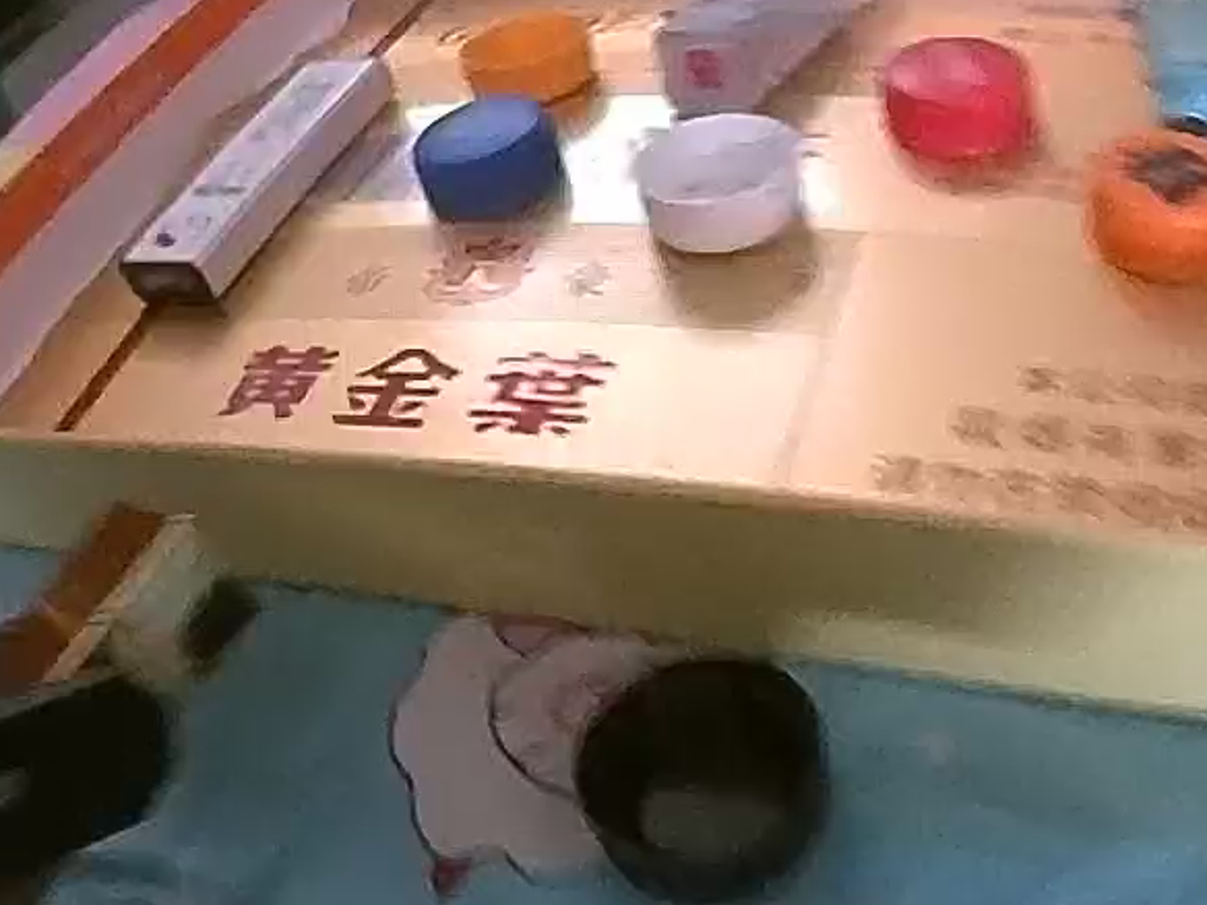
Suppose a caption reads 'the black cap at pixel (703, 759) appears on the right side of the orange cap at pixel (1174, 209)'. Is the caption correct? no
If the wrist camera rolled 180 degrees about its lens axis, on which side of the black cap at pixel (703, 759) would the orange cap at pixel (1174, 209) appear, left or right? left
